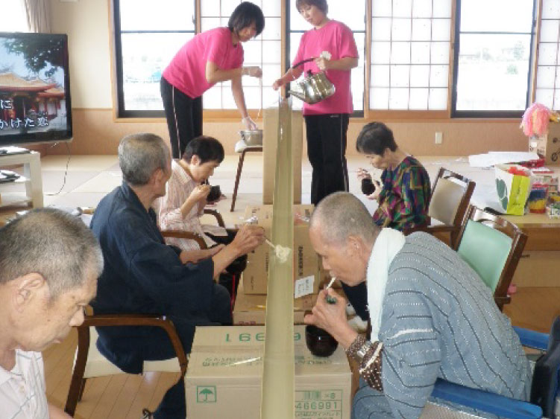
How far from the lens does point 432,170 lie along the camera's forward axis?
6285mm

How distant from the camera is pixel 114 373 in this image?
1953 mm

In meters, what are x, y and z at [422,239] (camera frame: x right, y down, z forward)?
(0.33, 0.07, 1.54)

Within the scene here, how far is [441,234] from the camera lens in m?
3.40

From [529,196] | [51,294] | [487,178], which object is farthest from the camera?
[487,178]

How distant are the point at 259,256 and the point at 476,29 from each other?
5.73 m

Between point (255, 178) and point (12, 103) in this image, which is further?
point (255, 178)

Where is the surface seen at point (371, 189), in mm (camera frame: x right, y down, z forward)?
(447, -98, 3275)

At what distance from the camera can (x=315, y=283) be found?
2668 mm

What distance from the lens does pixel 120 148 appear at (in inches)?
81.1

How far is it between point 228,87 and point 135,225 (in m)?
5.70

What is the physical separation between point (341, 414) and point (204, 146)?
1.49 m

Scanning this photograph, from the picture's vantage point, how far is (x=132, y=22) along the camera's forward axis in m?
7.28

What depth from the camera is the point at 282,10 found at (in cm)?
714

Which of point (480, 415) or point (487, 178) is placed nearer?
point (480, 415)

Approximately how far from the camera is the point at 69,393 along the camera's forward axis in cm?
195

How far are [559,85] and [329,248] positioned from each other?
682 centimetres

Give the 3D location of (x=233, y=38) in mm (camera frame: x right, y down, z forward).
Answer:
(-273, -1011, 3965)

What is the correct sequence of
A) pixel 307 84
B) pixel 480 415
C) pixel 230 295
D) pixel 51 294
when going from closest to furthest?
pixel 51 294, pixel 480 415, pixel 230 295, pixel 307 84

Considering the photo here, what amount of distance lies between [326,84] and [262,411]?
9.90 feet

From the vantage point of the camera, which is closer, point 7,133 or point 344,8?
point 7,133

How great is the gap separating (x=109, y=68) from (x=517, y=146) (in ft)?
14.8

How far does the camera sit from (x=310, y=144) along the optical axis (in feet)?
13.6
